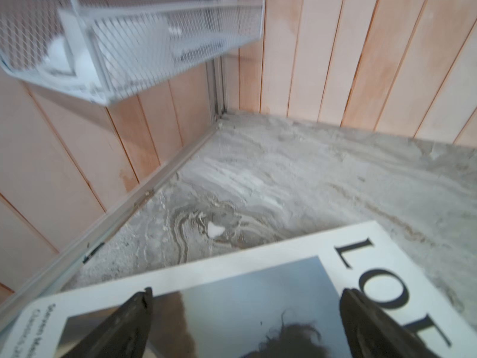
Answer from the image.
Which way is the thick white LOEWE book from the hand, and how far along each of the hand's axes?
(A) 1.1 centimetres to the left, 3.8 centimetres up and 2.0 centimetres forward
(B) 1.1 centimetres to the left, 3.8 centimetres down and 2.0 centimetres forward
(B) 1.1 centimetres to the left, 3.8 centimetres down and 2.0 centimetres forward
